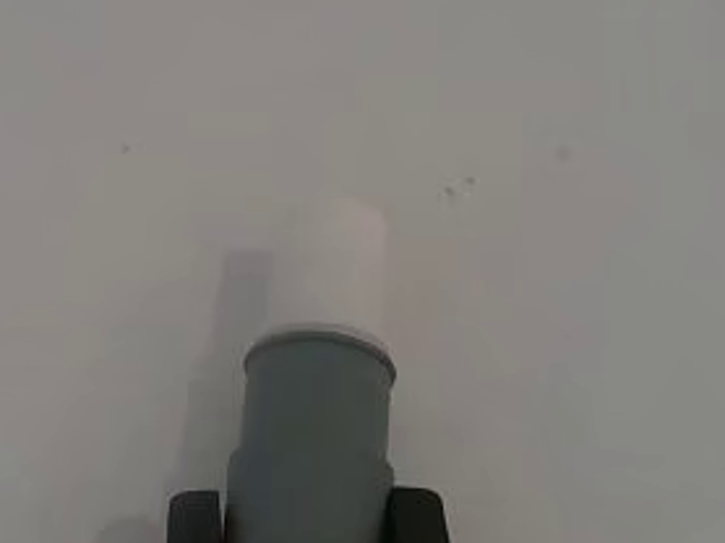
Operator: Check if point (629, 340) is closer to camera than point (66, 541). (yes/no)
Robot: no
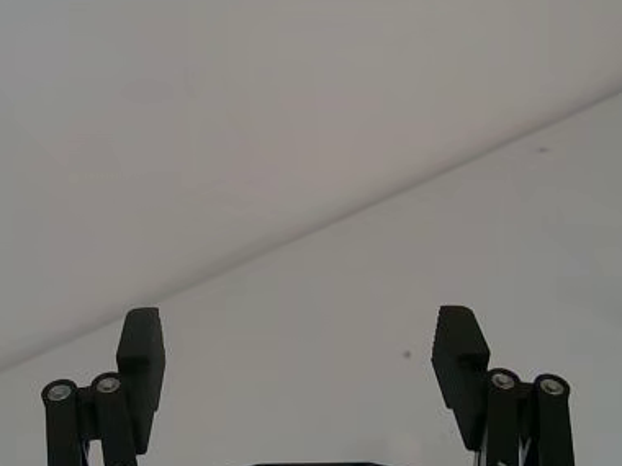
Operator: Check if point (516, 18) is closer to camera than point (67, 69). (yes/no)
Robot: no
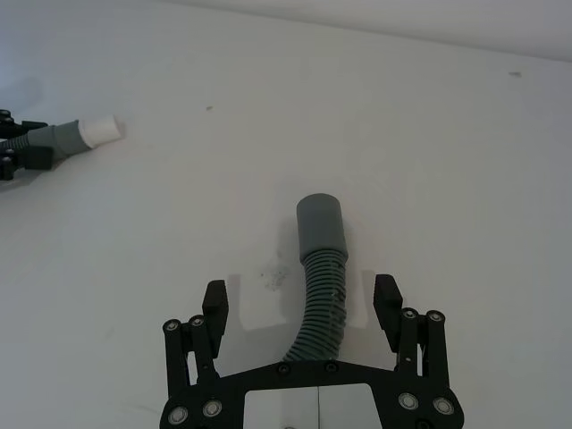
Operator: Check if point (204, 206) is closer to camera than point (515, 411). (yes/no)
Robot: no
